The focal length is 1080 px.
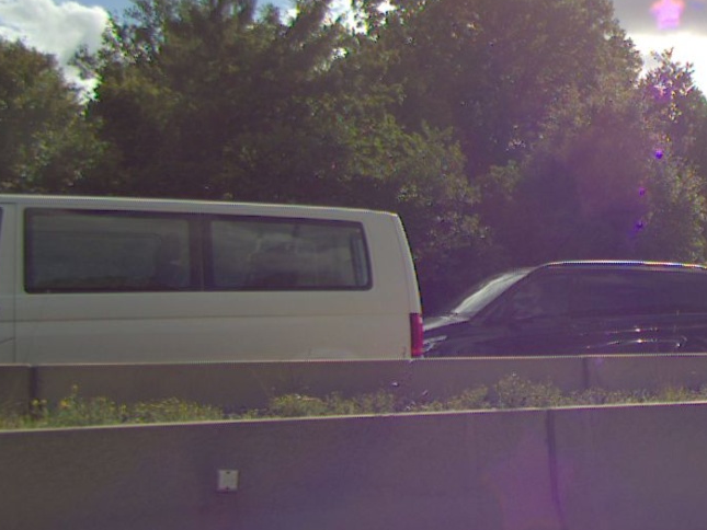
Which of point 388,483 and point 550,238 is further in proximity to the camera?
point 550,238

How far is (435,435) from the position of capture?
593cm

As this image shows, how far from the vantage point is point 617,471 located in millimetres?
6221

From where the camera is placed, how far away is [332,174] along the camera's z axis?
36.8 metres

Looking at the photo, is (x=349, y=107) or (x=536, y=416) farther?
(x=349, y=107)

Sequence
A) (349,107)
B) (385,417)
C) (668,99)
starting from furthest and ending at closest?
(668,99)
(349,107)
(385,417)

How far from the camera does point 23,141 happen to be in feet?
114

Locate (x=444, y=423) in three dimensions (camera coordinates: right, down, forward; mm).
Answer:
(492, 826, 5888)

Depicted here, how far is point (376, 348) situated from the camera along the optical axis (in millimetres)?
8571

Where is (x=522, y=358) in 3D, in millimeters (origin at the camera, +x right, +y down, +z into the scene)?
(1165, 625, 7458)

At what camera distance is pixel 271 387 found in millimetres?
6962

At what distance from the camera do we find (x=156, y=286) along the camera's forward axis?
8134 millimetres

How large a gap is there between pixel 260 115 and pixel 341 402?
3103 cm

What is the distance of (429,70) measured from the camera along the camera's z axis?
188ft

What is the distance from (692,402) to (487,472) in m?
1.46

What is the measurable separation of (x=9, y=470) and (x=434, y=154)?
32641 millimetres

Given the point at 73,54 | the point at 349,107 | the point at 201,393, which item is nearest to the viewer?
the point at 201,393

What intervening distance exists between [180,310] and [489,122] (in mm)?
46984

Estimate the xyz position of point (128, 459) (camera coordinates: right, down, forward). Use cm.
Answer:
(-102, 88, 548)

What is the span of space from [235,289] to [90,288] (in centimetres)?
95

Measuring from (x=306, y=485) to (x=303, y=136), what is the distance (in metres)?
29.5

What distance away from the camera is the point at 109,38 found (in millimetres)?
75229

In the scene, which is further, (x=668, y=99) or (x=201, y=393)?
(x=668, y=99)
